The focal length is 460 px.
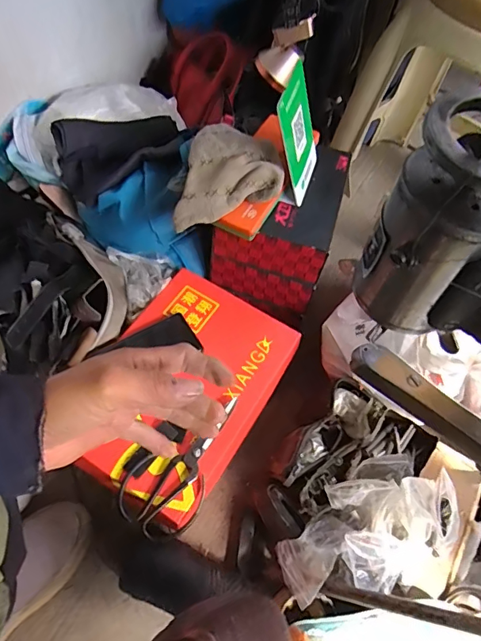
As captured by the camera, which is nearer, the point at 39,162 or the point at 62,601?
the point at 62,601

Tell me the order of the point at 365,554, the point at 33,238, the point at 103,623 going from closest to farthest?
the point at 365,554, the point at 103,623, the point at 33,238

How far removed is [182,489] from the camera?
0.56 metres

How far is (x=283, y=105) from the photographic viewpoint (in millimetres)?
555

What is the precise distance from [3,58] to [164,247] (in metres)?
0.34

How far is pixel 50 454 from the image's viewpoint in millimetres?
298

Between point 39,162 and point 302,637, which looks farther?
point 39,162

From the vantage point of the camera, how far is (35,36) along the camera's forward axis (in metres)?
0.67

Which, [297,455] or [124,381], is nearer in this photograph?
[124,381]

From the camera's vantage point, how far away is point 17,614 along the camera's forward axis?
0.54m

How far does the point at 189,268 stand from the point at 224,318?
4.14 inches

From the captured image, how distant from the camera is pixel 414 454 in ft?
2.06

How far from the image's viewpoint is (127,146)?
71.9cm

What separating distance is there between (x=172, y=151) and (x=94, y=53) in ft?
0.88

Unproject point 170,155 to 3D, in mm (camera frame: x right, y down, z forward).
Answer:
(-100, -236, 663)

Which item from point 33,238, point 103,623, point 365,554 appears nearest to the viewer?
point 365,554

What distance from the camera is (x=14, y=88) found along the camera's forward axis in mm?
685

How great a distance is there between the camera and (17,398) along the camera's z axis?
0.28 meters

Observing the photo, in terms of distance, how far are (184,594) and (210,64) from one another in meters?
0.87

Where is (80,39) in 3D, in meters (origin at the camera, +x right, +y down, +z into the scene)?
(-0.253, -0.444, 0.732)

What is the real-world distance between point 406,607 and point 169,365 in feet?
1.14

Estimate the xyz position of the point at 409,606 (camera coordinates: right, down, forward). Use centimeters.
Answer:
(16.5, 28.0, 45.4)

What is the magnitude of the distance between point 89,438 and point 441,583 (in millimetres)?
499
